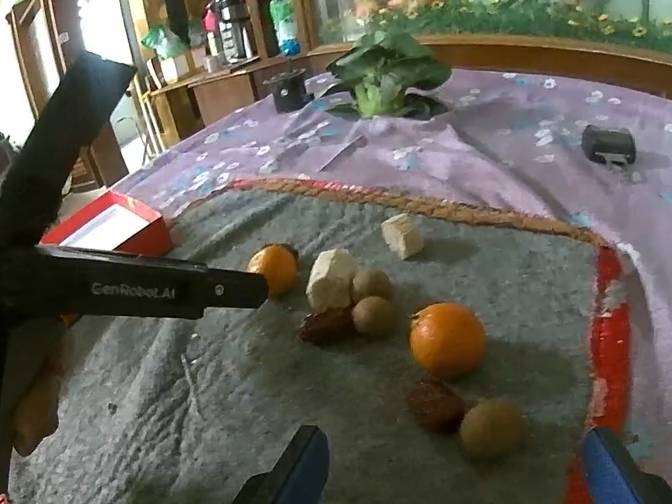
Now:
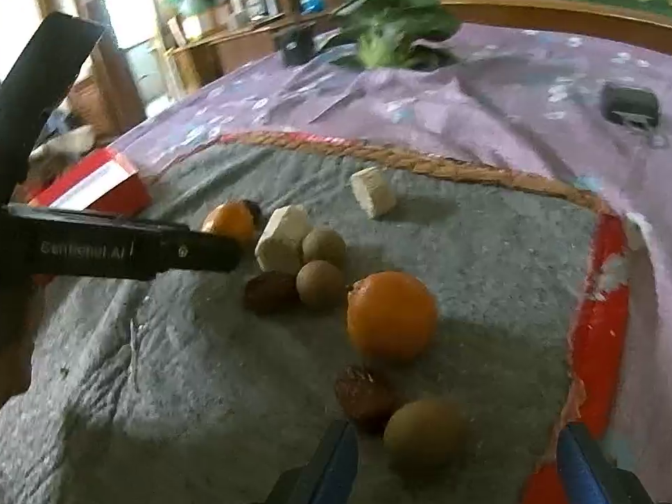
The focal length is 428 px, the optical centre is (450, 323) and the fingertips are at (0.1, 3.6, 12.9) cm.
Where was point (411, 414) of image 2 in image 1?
[483, 412]
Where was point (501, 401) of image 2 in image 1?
[542, 401]
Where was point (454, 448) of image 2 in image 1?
[517, 436]
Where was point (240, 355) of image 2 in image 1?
[307, 381]
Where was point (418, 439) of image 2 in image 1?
[491, 430]
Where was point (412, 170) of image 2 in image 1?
[431, 215]
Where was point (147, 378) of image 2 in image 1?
[212, 408]
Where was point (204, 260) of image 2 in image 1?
[239, 297]
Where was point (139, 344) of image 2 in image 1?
[196, 377]
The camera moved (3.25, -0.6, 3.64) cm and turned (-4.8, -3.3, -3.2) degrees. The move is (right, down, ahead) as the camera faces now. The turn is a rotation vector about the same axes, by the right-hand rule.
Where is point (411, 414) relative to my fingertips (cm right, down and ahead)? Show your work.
Same point in image 1: (483, 412)
Lens distortion: small
Without the rotation = (483, 412) rotated by (4.8, 3.3, 3.2) degrees = (503, 378)
Disparity in x = 503 − 411 = 92 px
Pixels from centre = 503 − 450 = 53 px
Depth = (focal length × move right − pixels from centre × move ahead) ÷ disparity = (428 × 3.25 − 53 × 3.64) ÷ 92 = (1391 − 192.92) ÷ 92 = 1198.08 ÷ 92 = 13.0 cm
Right of the camera = (x − centre x) × depth ÷ focal length = (411 − 450) × 13.0 ÷ 428 = -1.2 cm
Down from the camera = (y − centre y) × depth ÷ focal length = (414 − 323) × 13.0 ÷ 428 = 2.8 cm
From the fingertips = (right, down, depth) − fingertips = (-1.2, 2.8, 13.0) − (0.1, 3.6, 12.9) = (-1.3, -0.8, 0.1) cm
Between the fingers? yes
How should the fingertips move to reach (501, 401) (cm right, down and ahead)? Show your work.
Same point in image 1: (542, 401)
Lens distortion: small
Without the rotation = (542, 401) rotated by (4.8, 3.3, 3.2) degrees = (563, 371)
Disparity in x = 563 − 501 = 62 px
Pixels from centre = 563 − 450 = 113 px
Depth = (focal length × move right − pixels from centre × move ahead) ÷ disparity = (428 × 3.25 − 113 × 3.64) ÷ 62 = (1391 − 411.32) ÷ 62 = 979.68 ÷ 62 = 15.8 cm
Right of the camera = (x − centre x) × depth ÷ focal length = (501 − 450) × 15.8 ÷ 428 = 1.9 cm
Down from the camera = (y − centre y) × depth ÷ focal length = (401 − 323) × 15.8 ÷ 428 = 2.9 cm
From the fingertips = (right, down, depth) − fingertips = (1.9, 2.9, 15.8) − (0.1, 3.6, 12.9) = (1.8, -0.7, 2.9) cm
Between the fingers? no
